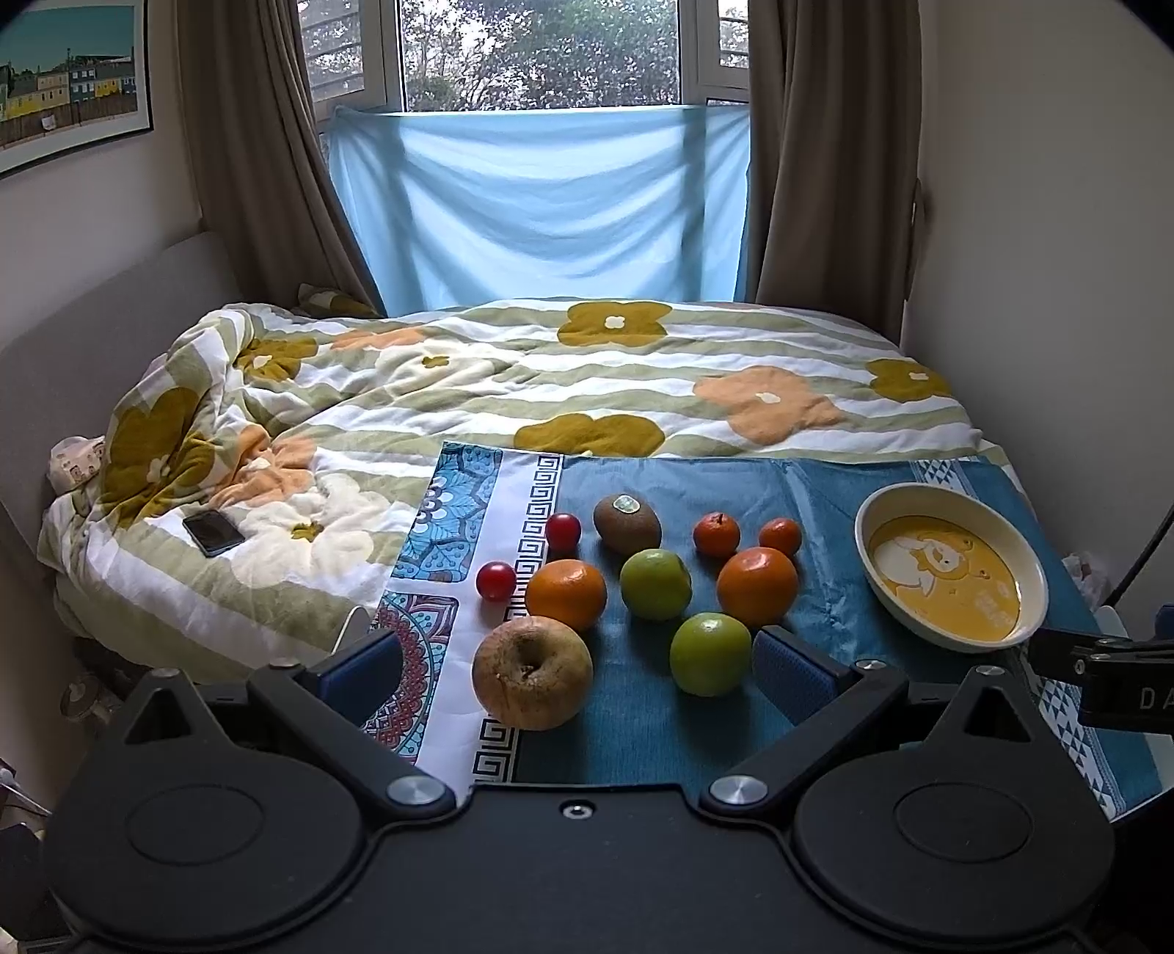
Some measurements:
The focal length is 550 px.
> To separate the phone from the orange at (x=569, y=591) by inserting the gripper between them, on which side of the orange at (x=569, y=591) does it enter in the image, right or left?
left
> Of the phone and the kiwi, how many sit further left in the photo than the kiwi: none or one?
one
